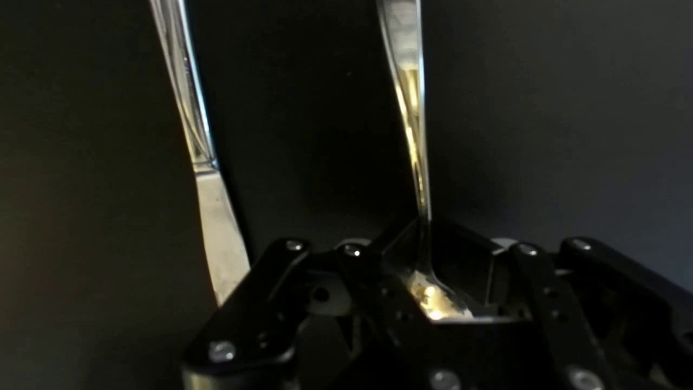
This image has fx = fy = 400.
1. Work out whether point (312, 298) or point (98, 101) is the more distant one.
Point (98, 101)
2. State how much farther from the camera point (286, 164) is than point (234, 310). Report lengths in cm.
Around 6.4 cm
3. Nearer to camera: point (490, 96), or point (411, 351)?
Point (411, 351)
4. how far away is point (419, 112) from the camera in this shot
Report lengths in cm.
Around 15.1 cm
